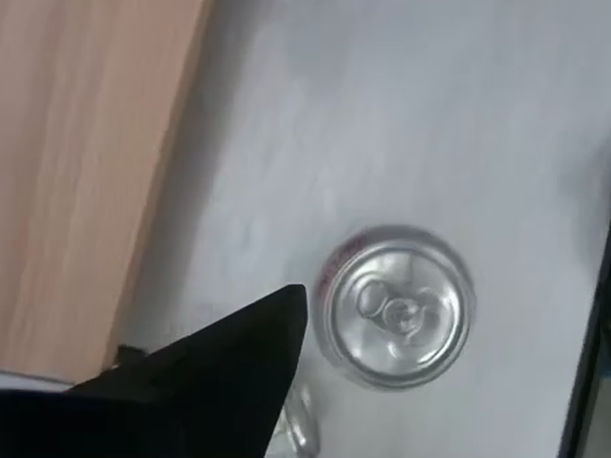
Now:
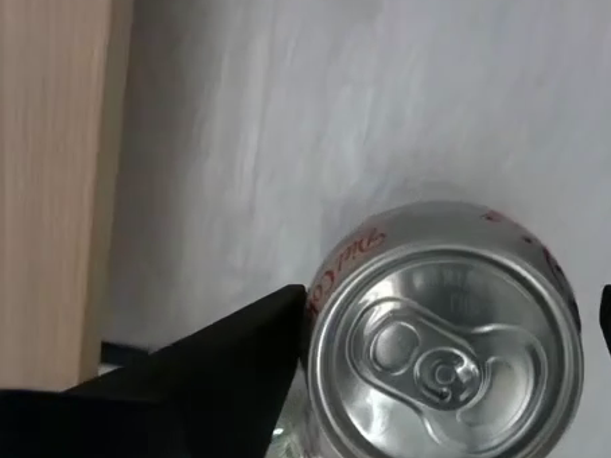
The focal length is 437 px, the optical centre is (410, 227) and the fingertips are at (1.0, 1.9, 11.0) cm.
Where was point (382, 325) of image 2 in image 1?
[366, 287]
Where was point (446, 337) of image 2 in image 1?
[400, 294]
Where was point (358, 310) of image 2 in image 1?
[354, 278]
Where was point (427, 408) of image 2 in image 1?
[389, 334]
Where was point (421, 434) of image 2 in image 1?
[385, 351]
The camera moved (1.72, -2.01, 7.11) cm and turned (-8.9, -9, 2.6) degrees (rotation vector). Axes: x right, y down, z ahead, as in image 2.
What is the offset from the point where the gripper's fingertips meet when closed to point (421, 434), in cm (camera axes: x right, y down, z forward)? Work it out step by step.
In image 1: (385, 351)
Lens distortion: small
Without the rotation = (385, 351) rotated by (8.9, 9, -2.6) degrees = (458, 280)
Parallax in y = 280 − 434 = -154 px
Pixels from centre = 280 − 227 = 53 px
Depth = (focal length × move down − pixels from centre × move ahead) ÷ parallax = (437 × (-2.01) − 53 × 7.11) ÷ (-154) = (-878.37 − 376.83) ÷ (-154) = -1255.2 ÷ (-154) = 8.2 cm
Right of the camera = (x − centre x) × depth ÷ focal length = (421 − 410) × 8.2 ÷ 437 = 0.2 cm
Down from the camera = (y − centre y) × depth ÷ focal length = (434 − 227) × 8.2 ÷ 437 = 3.9 cm
From the fingertips = (right, down, depth) − fingertips = (0.2, 3.9, 8.2) − (1.0, 1.9, 11.0) = (-0.8, 2.0, -2.8) cm
Is that point where the fingertips would close? maybe
